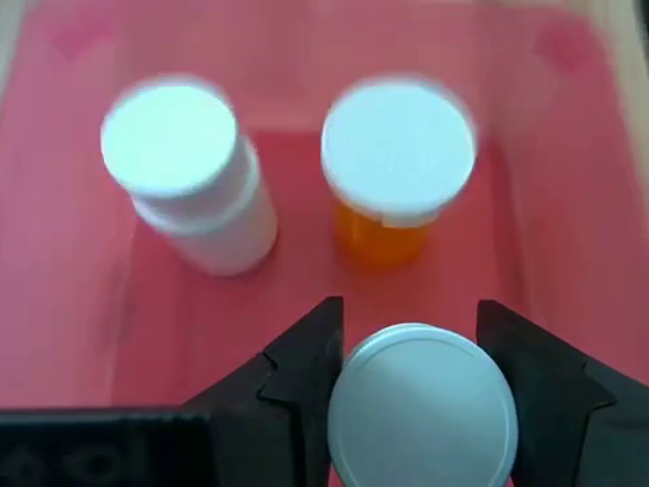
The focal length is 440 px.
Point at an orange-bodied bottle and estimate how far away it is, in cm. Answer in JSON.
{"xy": [395, 171], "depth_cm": 11.9}
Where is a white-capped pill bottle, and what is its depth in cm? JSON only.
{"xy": [423, 405], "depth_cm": 7.9}
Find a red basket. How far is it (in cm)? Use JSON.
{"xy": [52, 305], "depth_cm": 17.0}
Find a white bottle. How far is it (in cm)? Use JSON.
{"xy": [185, 171], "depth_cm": 11.3}
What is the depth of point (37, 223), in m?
0.180
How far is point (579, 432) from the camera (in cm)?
6.4
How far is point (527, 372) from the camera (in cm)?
7.9
